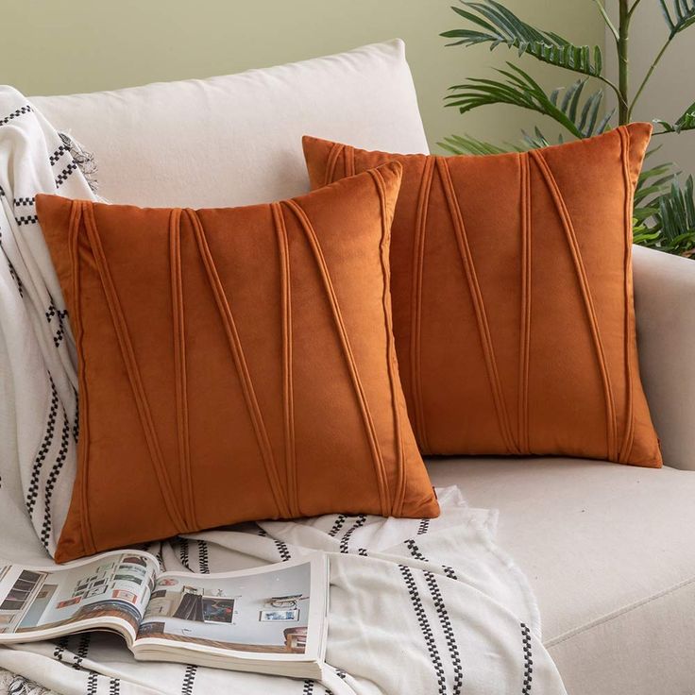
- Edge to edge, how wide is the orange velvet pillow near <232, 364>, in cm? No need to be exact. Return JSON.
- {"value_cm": 39}
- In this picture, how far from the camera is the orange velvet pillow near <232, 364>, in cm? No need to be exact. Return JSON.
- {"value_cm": 170}
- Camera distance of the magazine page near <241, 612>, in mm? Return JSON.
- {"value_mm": 1592}
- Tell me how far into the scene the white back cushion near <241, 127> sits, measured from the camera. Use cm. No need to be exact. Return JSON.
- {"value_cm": 196}
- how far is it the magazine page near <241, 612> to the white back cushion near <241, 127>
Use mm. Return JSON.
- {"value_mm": 700}
